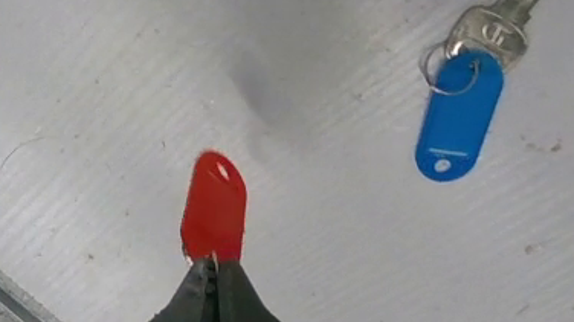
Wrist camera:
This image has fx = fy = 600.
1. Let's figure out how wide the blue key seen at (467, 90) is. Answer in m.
roughly 0.02 metres
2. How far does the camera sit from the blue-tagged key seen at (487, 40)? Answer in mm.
roughly 196 millimetres
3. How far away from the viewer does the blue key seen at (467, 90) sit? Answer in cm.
roughly 20 centimetres
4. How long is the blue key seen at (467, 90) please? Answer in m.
roughly 0.05 metres
